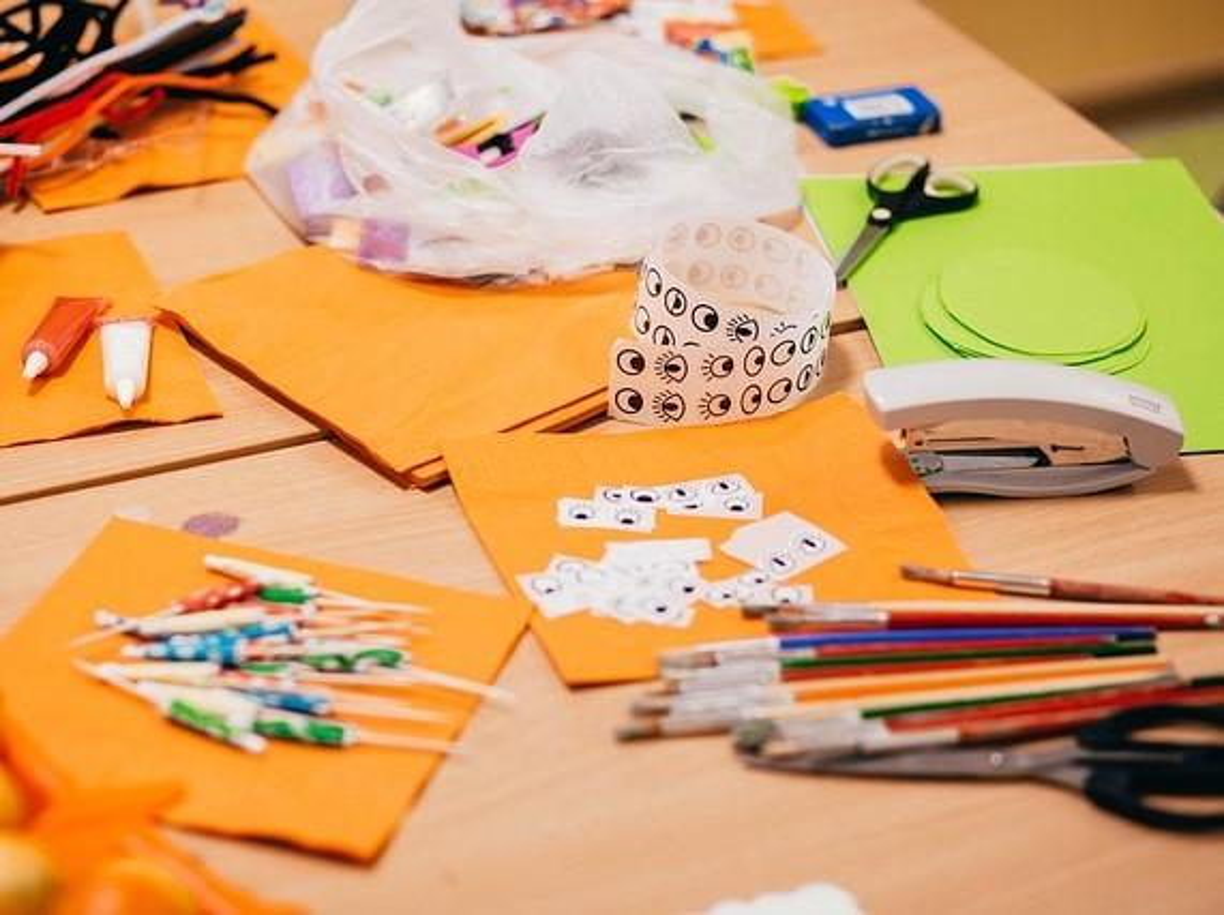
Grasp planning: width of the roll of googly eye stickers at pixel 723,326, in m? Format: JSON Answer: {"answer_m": 0.092}
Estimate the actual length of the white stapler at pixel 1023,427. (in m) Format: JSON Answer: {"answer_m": 0.131}
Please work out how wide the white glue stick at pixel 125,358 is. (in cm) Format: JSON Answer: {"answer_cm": 1.9}
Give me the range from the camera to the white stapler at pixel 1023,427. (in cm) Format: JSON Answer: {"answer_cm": 92.7}
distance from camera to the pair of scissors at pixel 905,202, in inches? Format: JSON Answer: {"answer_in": 43.2}
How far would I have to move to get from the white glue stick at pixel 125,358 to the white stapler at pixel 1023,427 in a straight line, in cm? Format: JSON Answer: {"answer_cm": 40.0}
